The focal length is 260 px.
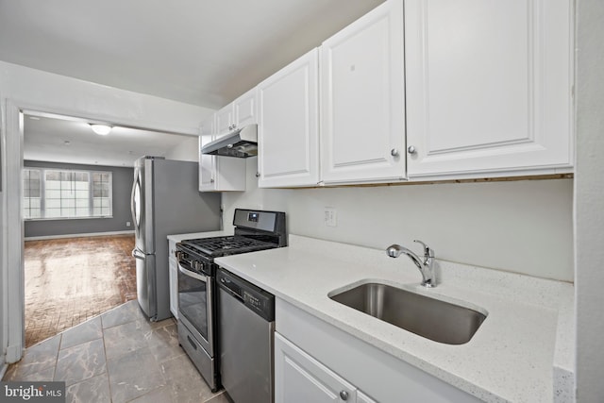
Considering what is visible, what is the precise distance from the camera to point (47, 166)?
759 cm

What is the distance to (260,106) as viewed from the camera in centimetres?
182

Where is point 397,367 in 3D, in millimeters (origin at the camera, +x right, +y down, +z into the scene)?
(268, 465, 729)

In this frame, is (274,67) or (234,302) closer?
(234,302)

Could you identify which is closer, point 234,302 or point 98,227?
point 234,302

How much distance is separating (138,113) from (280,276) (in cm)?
236

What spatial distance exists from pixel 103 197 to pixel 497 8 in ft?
34.2

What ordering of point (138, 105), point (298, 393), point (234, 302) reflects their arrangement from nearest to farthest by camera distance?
1. point (298, 393)
2. point (234, 302)
3. point (138, 105)

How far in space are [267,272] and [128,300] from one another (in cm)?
286

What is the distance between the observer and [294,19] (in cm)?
155

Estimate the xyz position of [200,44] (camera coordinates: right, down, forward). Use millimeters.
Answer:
(-703, -1085, 1806)

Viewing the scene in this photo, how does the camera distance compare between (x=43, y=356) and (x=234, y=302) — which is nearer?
(x=234, y=302)

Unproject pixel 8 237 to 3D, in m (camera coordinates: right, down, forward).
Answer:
(-2.24, 0.27, 1.99)

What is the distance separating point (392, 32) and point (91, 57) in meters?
2.17

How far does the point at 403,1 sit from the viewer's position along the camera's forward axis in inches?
40.3

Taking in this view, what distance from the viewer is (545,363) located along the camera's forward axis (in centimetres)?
63

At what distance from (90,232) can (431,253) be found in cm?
1029

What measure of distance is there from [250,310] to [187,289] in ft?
3.11

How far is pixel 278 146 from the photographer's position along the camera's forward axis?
5.46ft

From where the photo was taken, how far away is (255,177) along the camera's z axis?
259cm

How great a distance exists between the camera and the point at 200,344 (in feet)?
6.05

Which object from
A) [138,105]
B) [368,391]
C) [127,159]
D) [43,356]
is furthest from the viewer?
[127,159]

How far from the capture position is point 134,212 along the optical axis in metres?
2.98
